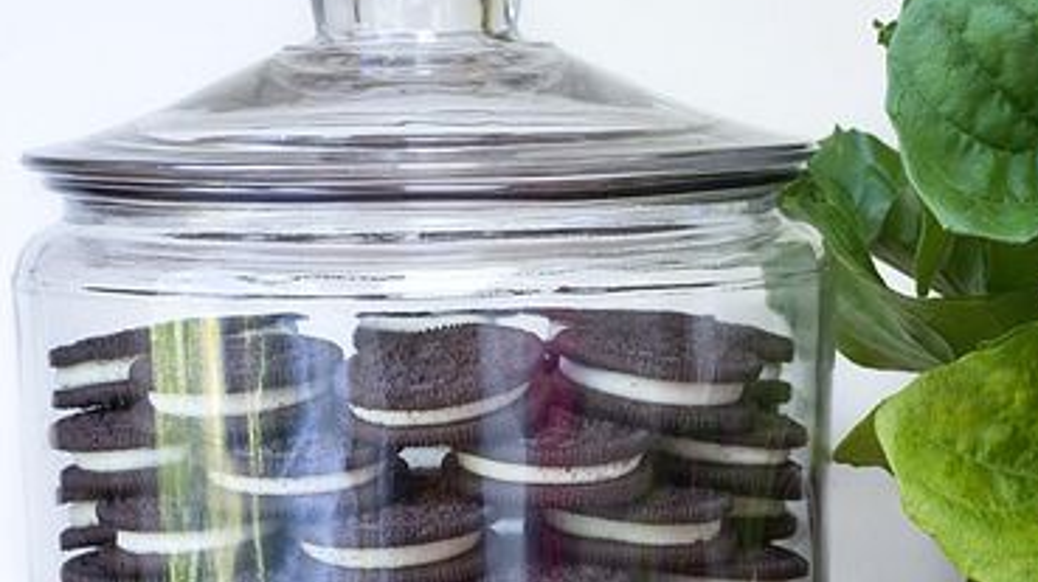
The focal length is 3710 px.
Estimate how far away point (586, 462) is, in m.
0.805
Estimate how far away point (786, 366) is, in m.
0.855
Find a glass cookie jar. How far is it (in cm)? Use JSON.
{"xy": [423, 546], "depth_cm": 80.1}
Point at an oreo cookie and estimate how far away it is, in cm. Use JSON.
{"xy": [662, 364], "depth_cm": 81.4}
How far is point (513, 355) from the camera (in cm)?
80.4
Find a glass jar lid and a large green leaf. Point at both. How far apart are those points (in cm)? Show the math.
Glass jar lid: pixel (420, 97), depth ≈ 83.0 cm
Large green leaf: pixel (1025, 476), depth ≈ 80.5 cm
Offset in the image plane ≈ 15.7 cm
Depth offset = 83.0 - 80.5 = 2.5 cm
Distance = sqrt(offset in the image plane^2 + depth offset^2) = sqrt(15.7^2 + 2.5^2) = 15.9 cm
